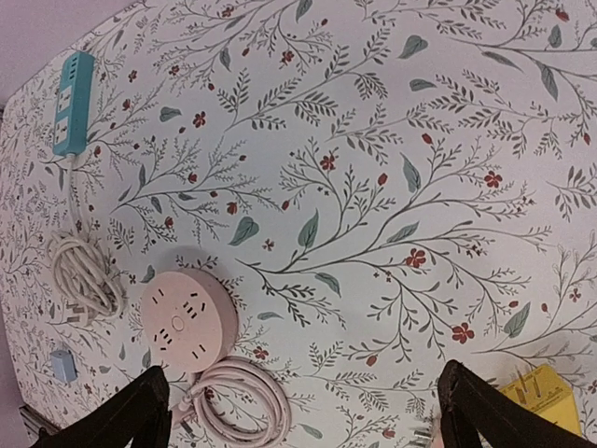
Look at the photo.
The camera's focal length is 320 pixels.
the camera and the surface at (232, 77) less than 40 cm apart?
Yes.
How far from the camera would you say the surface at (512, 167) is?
21.7 cm.
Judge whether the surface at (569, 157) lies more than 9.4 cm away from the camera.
Yes.
